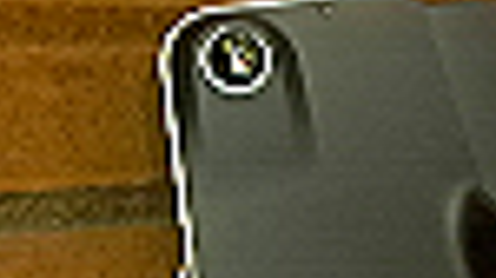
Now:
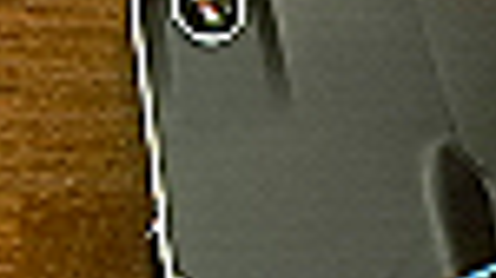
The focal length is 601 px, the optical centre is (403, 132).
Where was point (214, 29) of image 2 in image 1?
[241, 80]
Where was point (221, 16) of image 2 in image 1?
[248, 67]
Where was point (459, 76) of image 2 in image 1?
[481, 117]
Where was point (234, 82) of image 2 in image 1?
[261, 131]
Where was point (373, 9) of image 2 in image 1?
[395, 54]
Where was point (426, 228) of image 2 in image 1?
[453, 274]
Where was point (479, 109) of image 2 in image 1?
out of view
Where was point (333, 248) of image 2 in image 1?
out of view
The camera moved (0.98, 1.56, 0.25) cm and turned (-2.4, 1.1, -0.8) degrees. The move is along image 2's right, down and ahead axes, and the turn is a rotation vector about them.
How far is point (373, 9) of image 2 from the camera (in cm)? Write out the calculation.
Match in image 1: (395, 54)
Lens distortion: small
With the camera's turn undone = (395, 54) rotated by (2.4, -1.1, 0.8) degrees = (385, 28)
Disparity in y = 28 - 9 = 19 px
Pixels from centre = 28 - 132 = -104 px
Depth = (focal length * move down - pixels from centre * move ahead) / disparity = (601 * 1.56 - (-104) * 0.25) / 19 = (937.56 - (-26)) / 19 = 963.56 / 19 = 50.7 cm
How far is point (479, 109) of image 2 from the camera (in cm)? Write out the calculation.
Match in image 1: out of view, so can't triangulate
Depth ≈ 52.8 cm
